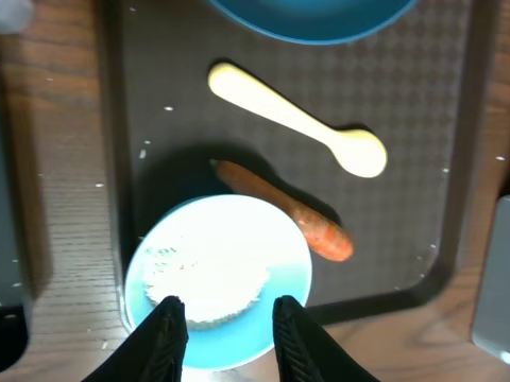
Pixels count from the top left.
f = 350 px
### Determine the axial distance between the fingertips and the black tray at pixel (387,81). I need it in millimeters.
about 210 mm

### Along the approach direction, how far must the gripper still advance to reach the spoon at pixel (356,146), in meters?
about 0.184 m

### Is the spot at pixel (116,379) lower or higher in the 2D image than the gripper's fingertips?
lower

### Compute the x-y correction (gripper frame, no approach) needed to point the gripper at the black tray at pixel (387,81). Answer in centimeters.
right 12.7 cm, up 3.2 cm

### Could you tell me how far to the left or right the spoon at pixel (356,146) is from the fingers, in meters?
right 0.101 m

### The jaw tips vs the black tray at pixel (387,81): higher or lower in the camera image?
lower

